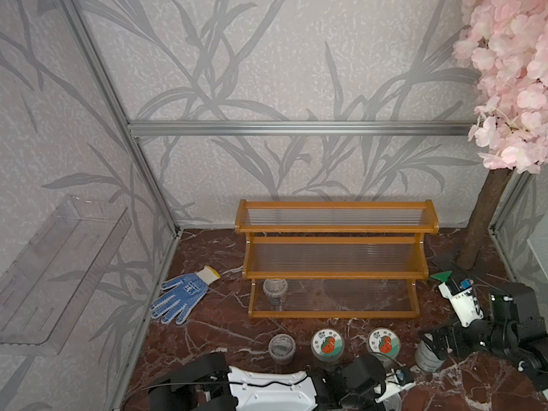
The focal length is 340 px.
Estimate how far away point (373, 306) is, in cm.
102.5
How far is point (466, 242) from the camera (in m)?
1.031
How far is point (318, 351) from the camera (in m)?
0.843
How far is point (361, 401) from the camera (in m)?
0.682
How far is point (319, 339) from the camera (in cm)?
86.2
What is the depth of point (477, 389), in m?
0.871
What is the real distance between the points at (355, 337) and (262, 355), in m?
0.262
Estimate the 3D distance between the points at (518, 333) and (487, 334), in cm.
7.0
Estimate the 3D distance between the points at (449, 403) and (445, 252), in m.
0.504
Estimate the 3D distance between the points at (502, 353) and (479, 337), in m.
0.046
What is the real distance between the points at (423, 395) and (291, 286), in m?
0.485
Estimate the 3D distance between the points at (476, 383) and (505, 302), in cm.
43.9
